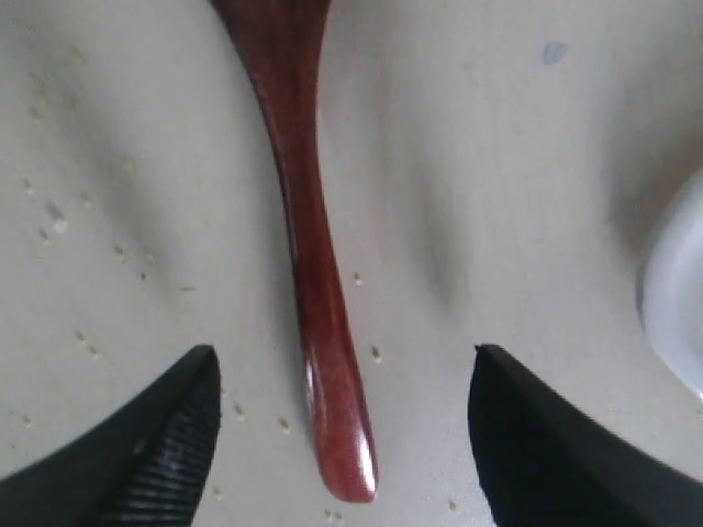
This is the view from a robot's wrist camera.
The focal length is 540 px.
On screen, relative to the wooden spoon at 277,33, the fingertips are lower.
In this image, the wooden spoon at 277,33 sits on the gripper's left.
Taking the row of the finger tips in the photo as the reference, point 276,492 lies below it.
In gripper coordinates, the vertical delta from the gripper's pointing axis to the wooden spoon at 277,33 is 0.07 metres up.
